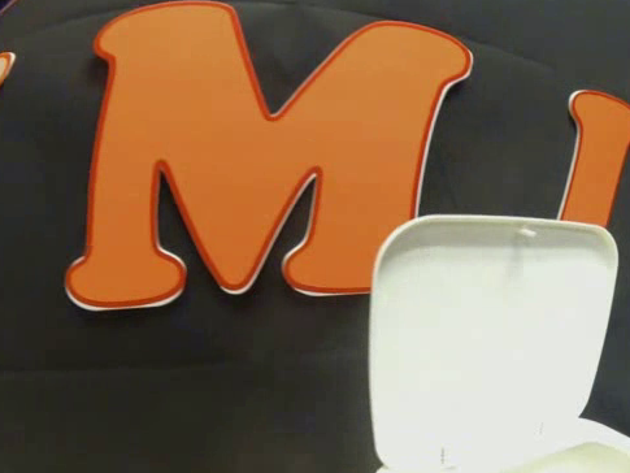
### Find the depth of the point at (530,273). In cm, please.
about 24.2 centimeters

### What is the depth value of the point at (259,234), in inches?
about 14.7 inches

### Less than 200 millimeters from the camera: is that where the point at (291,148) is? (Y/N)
N

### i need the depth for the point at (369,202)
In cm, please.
about 38.9 centimeters

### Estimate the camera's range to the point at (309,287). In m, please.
about 0.391 meters

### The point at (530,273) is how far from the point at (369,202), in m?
about 0.183 meters

